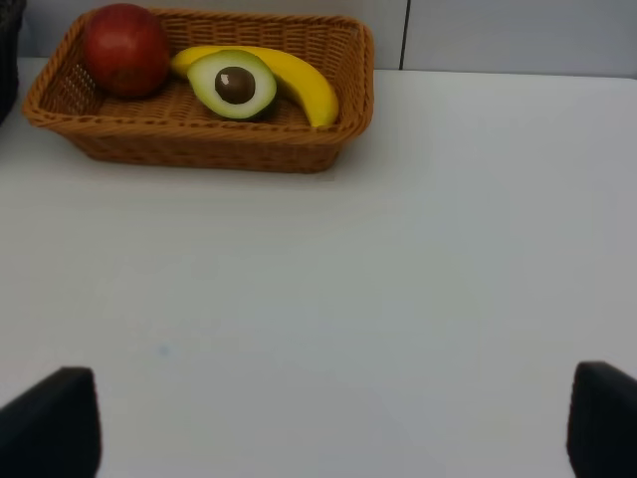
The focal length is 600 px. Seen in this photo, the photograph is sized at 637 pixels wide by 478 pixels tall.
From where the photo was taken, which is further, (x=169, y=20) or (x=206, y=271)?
(x=169, y=20)

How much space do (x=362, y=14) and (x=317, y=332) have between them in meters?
0.365

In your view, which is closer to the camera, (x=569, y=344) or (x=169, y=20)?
(x=569, y=344)

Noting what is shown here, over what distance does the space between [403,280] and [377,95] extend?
25.4 centimetres

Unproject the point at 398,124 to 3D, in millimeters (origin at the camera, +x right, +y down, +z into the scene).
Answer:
(83, -120, 608)

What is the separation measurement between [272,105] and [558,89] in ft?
1.031

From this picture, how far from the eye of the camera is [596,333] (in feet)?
1.444

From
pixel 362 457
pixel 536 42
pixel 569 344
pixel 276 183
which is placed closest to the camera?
pixel 362 457

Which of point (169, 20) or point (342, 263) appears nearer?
point (342, 263)

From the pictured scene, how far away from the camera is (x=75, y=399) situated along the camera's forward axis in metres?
0.108

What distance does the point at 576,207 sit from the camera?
0.529 m

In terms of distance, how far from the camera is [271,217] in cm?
51.6

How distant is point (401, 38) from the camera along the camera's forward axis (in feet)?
2.134

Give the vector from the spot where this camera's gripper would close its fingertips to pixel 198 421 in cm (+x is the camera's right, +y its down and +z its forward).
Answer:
(-8.1, 8.5, 27.0)

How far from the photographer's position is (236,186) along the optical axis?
54.1 cm

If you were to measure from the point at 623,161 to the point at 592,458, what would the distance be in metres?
0.532

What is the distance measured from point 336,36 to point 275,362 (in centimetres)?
36.6

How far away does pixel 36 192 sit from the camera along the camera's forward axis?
0.533 metres

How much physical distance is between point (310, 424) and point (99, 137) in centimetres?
30.0

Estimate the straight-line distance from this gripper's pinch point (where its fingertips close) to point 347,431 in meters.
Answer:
0.282

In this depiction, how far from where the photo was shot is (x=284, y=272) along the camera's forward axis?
47.5cm

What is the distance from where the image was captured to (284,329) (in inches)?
17.28

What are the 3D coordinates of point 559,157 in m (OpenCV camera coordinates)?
(0.231, -0.081, 0.574)

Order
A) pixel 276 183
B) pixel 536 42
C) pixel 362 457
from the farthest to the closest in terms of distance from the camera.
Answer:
pixel 536 42
pixel 276 183
pixel 362 457

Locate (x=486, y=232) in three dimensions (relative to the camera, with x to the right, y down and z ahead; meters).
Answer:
(0.143, -0.009, 0.507)

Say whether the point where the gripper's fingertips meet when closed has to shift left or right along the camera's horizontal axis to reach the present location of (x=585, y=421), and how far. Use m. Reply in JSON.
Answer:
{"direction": "right", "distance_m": 0.045}

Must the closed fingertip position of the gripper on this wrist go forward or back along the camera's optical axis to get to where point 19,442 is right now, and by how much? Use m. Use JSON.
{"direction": "back", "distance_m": 0.029}
